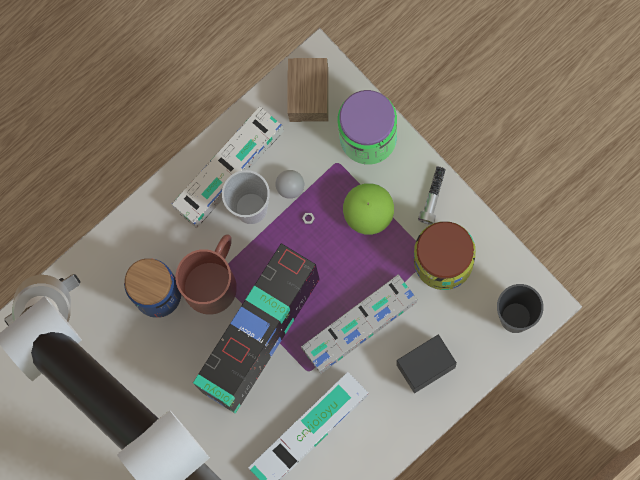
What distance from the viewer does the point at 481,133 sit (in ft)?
13.220

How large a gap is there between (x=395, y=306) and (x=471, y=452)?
0.963 m

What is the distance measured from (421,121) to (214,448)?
1184 millimetres

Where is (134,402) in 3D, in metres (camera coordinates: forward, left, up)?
(2.508, 0.223, -0.196)

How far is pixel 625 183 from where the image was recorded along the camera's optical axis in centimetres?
400.2

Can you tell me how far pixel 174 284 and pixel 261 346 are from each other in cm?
16.5

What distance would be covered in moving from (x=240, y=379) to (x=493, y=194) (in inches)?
47.87

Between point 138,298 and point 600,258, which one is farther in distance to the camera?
point 600,258

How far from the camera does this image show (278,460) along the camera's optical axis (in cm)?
299.9

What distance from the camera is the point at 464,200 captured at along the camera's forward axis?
3091mm

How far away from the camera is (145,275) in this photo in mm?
2956

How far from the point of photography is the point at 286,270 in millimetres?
2936

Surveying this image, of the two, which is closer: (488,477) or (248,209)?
(248,209)

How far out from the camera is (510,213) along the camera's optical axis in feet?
13.124

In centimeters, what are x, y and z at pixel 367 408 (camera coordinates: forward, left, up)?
(304.3, -6.9, -24.6)

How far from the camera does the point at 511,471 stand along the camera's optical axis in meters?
3.915
